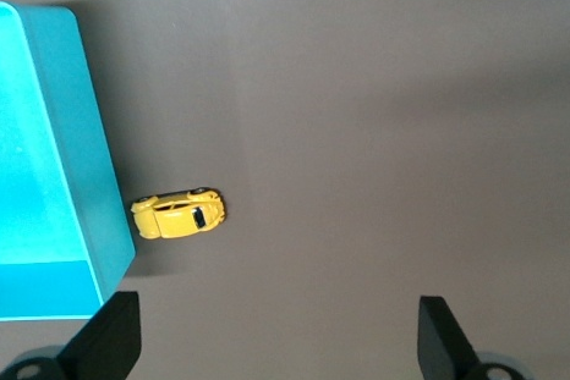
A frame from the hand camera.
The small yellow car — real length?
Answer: About 10.4 cm.
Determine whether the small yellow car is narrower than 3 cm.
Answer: no
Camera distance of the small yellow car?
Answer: Estimated at 52.0 cm.
